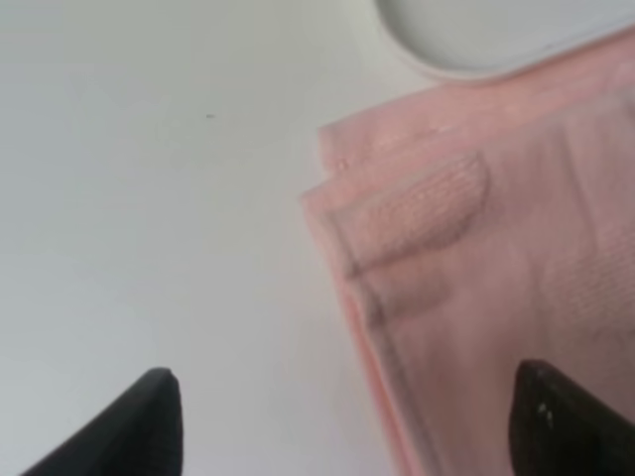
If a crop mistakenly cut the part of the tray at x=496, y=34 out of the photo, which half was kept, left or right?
Left
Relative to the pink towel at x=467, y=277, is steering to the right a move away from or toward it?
Toward
